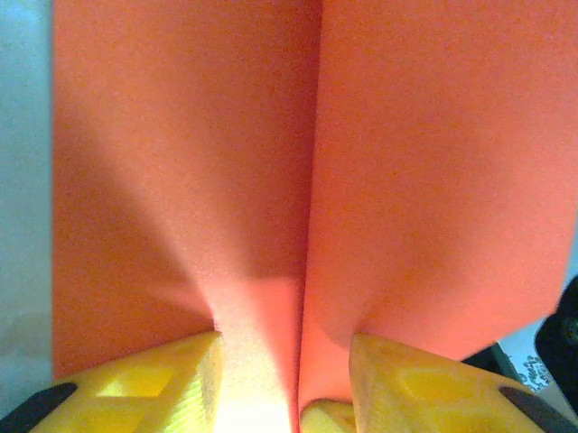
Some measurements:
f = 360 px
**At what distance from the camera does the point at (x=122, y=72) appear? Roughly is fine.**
5cm

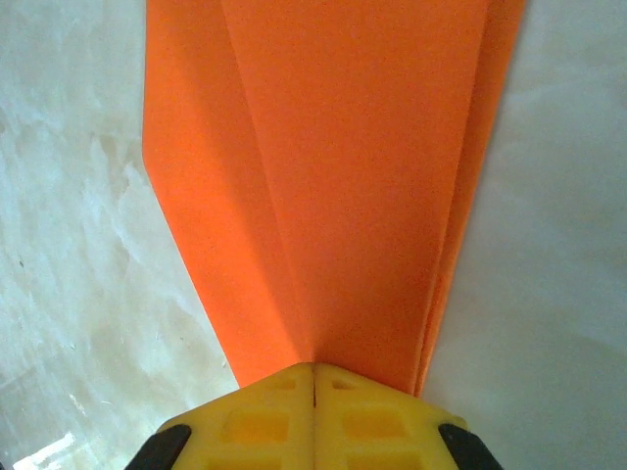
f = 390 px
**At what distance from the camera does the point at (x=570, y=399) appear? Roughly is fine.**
6cm

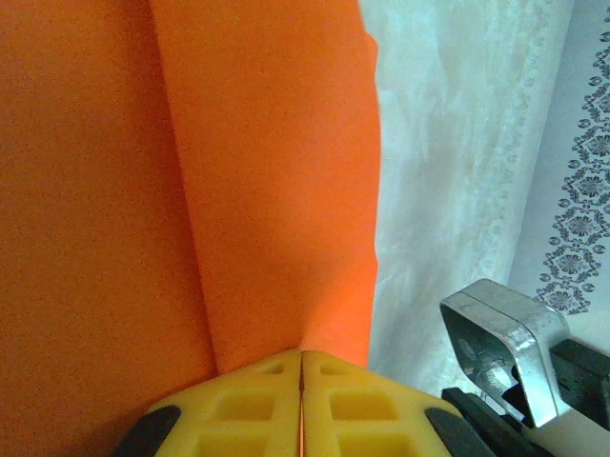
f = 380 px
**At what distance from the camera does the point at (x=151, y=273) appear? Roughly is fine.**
6cm

